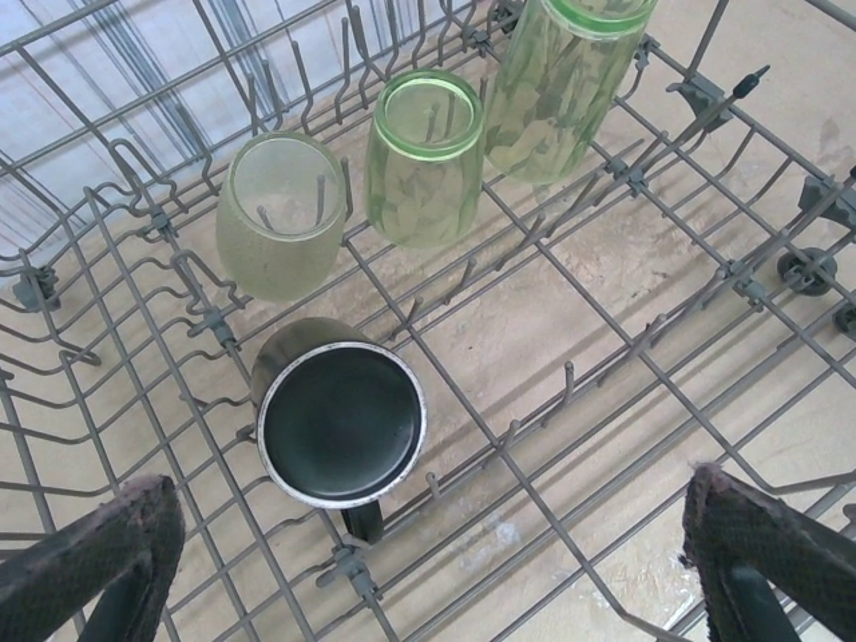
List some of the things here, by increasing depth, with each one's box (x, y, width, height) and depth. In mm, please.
- black mug: [250, 318, 177, 225]; 244 mm
- green drinking glass: [217, 131, 129, 171]; 255 mm
- green drinking glass: [486, 0, 171, 185]; 281 mm
- green drinking glass: [365, 71, 118, 176]; 288 mm
- gray metal dish rack: [0, 0, 856, 641]; 410 mm

